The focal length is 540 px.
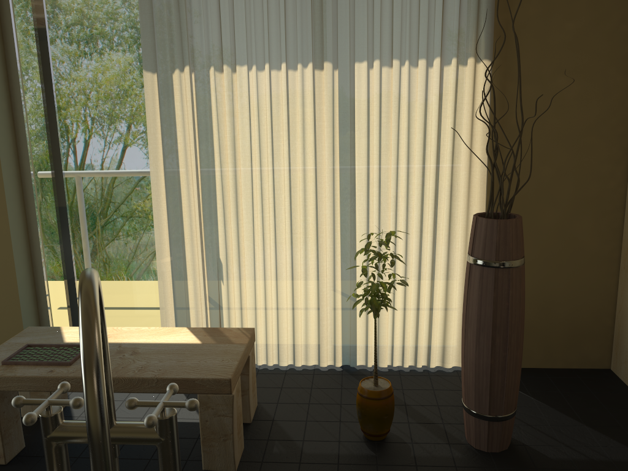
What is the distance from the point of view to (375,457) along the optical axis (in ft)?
7.29

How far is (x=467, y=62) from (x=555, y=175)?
0.73 m

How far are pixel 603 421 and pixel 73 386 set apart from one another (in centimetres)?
227

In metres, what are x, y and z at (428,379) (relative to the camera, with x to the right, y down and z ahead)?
(0.61, 0.80, 2.86)

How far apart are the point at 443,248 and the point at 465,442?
3.17 ft

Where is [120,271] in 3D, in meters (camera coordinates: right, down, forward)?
(-1.14, 0.26, 3.21)

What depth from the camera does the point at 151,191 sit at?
2891 mm

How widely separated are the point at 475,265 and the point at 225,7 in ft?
5.64

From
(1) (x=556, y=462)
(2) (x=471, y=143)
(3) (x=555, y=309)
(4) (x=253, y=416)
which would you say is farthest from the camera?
(3) (x=555, y=309)

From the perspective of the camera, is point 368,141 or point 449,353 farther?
point 449,353

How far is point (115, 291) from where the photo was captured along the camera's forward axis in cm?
324

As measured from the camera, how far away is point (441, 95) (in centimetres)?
267

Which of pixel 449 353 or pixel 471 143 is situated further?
pixel 449 353

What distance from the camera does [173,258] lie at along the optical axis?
2964 millimetres

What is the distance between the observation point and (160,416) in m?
0.74

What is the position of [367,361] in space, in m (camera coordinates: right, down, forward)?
(0.29, 0.74, 2.98)

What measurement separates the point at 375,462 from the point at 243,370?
69 centimetres

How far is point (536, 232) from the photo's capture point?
2.82m

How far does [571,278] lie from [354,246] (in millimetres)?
1155

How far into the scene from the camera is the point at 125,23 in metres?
2.93

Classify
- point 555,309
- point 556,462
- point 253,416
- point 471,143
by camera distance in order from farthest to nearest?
point 555,309 → point 471,143 → point 253,416 → point 556,462

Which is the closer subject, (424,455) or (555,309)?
(424,455)

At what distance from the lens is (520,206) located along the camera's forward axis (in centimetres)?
280
